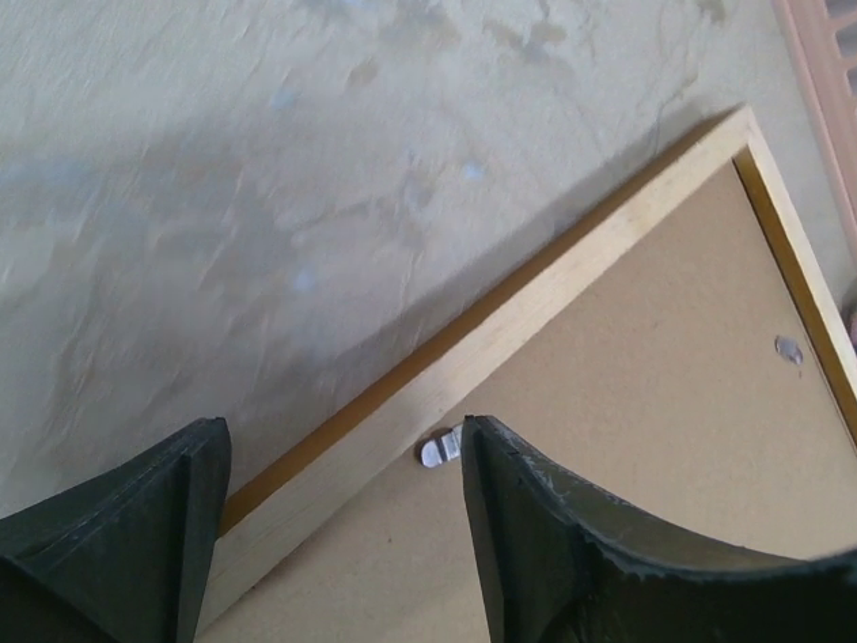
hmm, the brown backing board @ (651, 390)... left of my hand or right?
Right.
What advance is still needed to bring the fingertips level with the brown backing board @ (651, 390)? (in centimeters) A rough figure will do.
5 cm.
